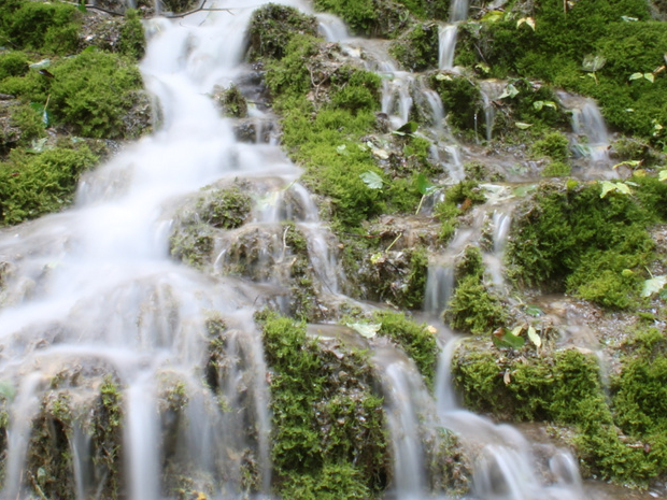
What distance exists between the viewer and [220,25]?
7585 mm

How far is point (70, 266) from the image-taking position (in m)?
5.33

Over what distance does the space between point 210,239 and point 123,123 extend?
155cm

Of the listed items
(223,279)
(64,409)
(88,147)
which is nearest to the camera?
(64,409)

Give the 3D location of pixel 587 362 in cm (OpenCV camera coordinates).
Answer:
(131, 57, 489)

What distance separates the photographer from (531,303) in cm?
531

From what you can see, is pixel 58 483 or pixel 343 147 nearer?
pixel 58 483

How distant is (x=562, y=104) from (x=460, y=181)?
1.31m

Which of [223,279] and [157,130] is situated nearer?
[223,279]

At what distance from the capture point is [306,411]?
4534 mm

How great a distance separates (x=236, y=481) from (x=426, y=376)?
112cm

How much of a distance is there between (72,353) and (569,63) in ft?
14.5

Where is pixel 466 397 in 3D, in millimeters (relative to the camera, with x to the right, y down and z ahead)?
(687, 752, 4921)

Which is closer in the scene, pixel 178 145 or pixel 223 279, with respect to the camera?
pixel 223 279

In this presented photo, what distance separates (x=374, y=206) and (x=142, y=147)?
5.87 feet

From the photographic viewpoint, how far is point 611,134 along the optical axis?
6685 mm

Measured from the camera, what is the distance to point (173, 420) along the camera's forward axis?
4.45 m

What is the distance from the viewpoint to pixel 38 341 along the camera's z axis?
15.8 feet

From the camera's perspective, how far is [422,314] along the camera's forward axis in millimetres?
5287

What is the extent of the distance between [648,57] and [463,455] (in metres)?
3.79

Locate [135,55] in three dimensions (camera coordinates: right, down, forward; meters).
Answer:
(-1.61, -1.58, 7.12)

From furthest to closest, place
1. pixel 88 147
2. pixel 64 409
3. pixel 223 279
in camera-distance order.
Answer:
pixel 88 147 > pixel 223 279 > pixel 64 409

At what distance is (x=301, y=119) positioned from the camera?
257 inches
